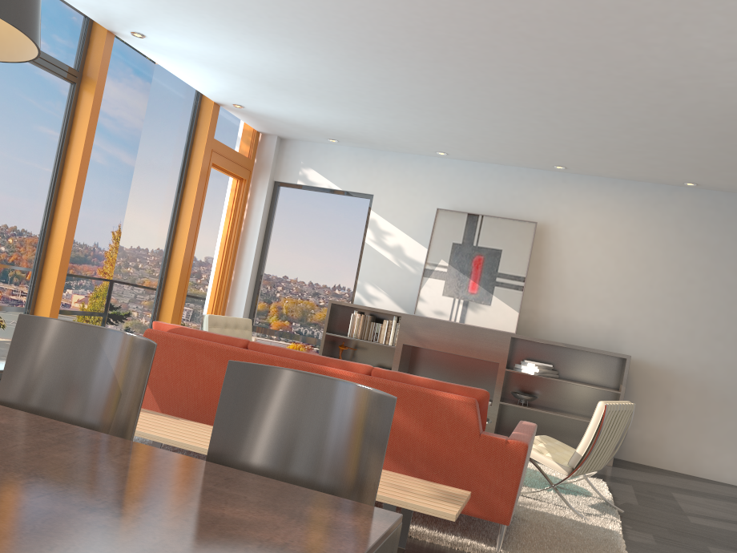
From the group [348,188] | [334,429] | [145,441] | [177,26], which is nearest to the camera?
[334,429]

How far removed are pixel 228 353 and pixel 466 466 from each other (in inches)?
58.0

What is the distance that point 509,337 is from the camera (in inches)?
305

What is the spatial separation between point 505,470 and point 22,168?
181 inches

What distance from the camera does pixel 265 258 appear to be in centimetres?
945

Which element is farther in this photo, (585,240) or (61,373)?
(585,240)

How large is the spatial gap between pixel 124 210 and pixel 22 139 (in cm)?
152

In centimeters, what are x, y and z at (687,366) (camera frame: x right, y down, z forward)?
(353, 100, 786)

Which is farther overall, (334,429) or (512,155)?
(512,155)

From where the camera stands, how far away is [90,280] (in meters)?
6.92

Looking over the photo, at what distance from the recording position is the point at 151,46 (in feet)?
21.4

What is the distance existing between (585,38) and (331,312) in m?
4.63

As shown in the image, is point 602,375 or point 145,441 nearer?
point 145,441

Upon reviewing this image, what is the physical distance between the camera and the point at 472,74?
569 cm

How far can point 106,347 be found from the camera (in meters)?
2.15

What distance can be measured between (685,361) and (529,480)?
3289 mm

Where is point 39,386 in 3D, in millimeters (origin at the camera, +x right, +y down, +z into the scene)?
(-981, 329, 2118)

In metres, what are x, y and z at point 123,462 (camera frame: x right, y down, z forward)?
(-0.57, 0.44, 1.67)

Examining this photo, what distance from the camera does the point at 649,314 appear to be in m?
8.02

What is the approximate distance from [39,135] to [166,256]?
235 cm

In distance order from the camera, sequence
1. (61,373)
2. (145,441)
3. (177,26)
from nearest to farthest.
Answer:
(61,373)
(145,441)
(177,26)

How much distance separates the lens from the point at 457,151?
8370mm

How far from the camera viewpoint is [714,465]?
303 inches
